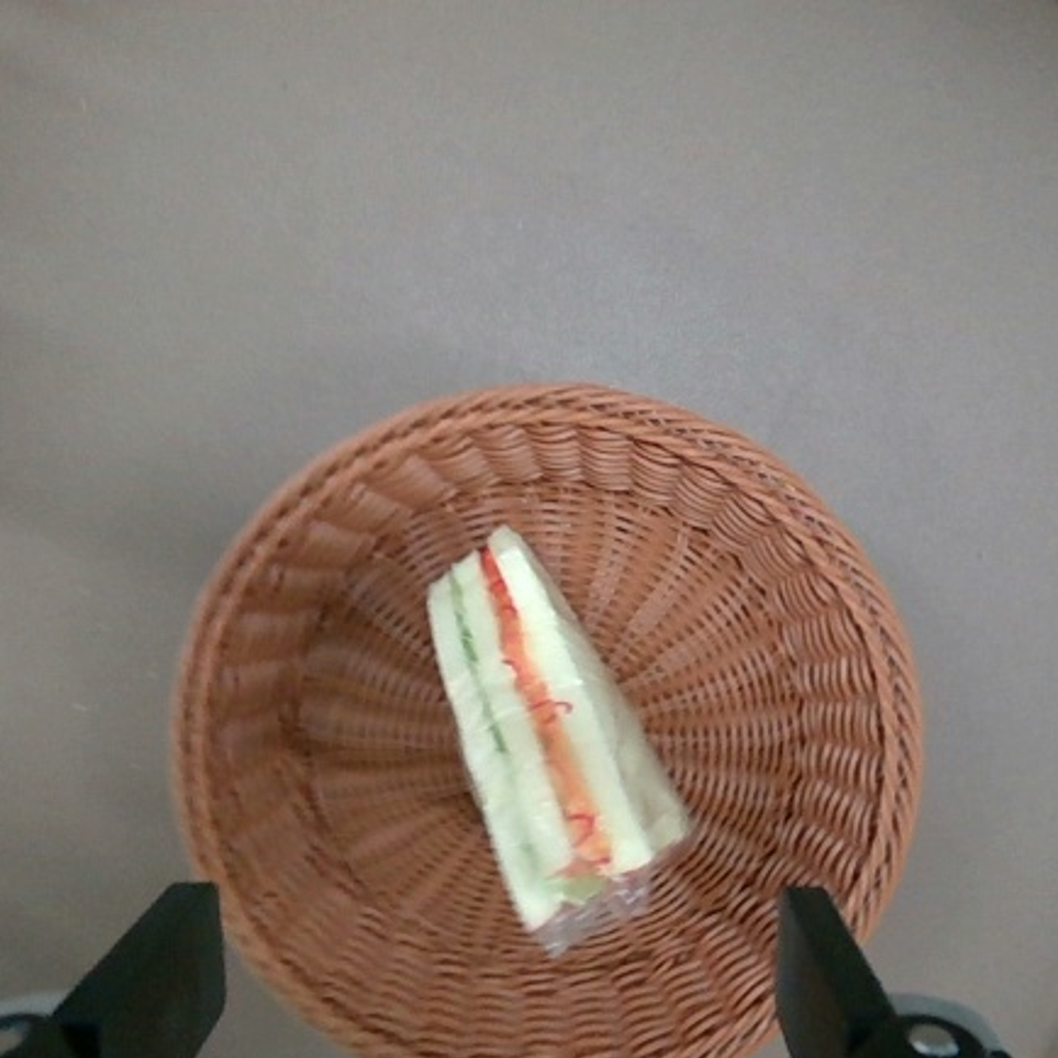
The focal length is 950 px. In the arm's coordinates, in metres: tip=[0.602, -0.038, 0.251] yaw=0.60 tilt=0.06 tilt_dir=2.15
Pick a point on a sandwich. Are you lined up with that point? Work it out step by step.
Sandwich: pixel (539, 744)
Spot straight below the gripper: (539, 694)
Error right in the picture ≈ 0.001 m
Error up in the picture ≈ -0.015 m
Picture right, in the arm's axes = (cos(yaw), sin(yaw)) = (cos(0.60), sin(0.60)) = (0.825, 0.565)
Picture up, in the arm's axes = (-sin(yaw), cos(yaw)) = (-0.565, 0.825)
Move = error right * picture right + error up * picture up = 0.001 * (0.825, 0.565) + (-0.015) * (-0.565, 0.825) = (0.009, -0.012) m
Goal = tip + move = (0.602, -0.038) + (0.009, -0.012) = (0.611, -0.050) m
Length of the move = sqrt(0.009^2 + (-0.012)^2) = 0.015 m
Lined up (within 0.02 m)? 0.015 < 0.02, so yes
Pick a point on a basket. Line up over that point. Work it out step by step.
Basket: pixel (815, 730)
Spot straight below the gripper: (539, 694)
Error right in the picture ≈ 0.115 m
Error up in the picture ≈ -0.032 m
Picture right, in the arm's axes = (cos(yaw), sin(yaw)) = (cos(0.60), sin(0.60)) = (0.825, 0.565)
Picture up, in the arm's axes = (-sin(yaw), cos(yaw)) = (-0.565, 0.825)
Move = error right * picture right + error up * picture up = 0.115 * (0.825, 0.565) + (-0.032) * (-0.565, 0.825) = (0.113, 0.039) m
Goal = tip + move = (0.602, -0.038) + (0.113, 0.039) = (0.715, 0.001) m
Length of the move = sqrt(0.113^2 + 0.039^2) = 0.120 m
Lined up before moving (within 0.02 m)? 0.120 >= 0.02, so no
